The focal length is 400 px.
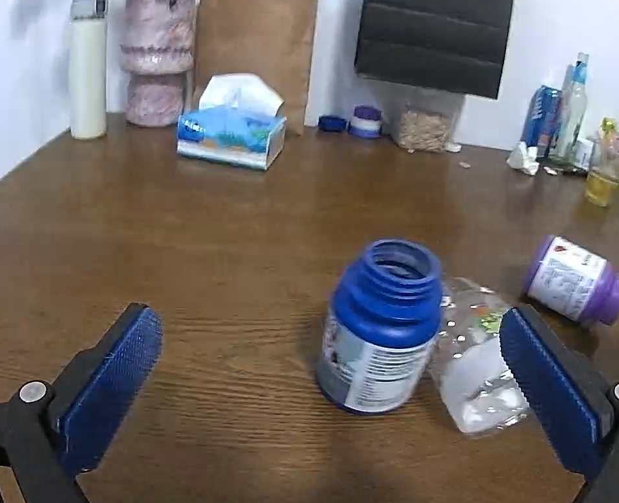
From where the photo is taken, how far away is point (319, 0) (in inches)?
24.14

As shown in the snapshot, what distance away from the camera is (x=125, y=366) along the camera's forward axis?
90mm

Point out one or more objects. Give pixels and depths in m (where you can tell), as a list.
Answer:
- blue cup (381, 330): 0.194 m
- tabletop (202, 232): 0.379 m
- clear cup (476, 363)

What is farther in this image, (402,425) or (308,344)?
(308,344)

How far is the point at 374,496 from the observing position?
7.28 inches

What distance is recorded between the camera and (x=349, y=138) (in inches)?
27.26

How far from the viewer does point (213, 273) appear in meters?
0.330

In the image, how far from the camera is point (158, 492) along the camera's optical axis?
170 mm

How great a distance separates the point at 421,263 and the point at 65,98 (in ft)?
2.601

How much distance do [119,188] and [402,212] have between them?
33.7cm

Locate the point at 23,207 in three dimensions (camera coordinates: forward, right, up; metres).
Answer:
(0.359, -0.315, 0.035)

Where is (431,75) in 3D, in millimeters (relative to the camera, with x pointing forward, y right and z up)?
(583, 197, 281)

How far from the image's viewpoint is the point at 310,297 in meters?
0.322

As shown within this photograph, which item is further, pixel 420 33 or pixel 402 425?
pixel 420 33

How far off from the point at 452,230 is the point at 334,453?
314 mm

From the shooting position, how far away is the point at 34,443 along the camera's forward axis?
55mm

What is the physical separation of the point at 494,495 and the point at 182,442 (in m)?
0.176

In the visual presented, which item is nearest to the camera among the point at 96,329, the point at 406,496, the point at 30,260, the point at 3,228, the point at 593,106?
the point at 406,496
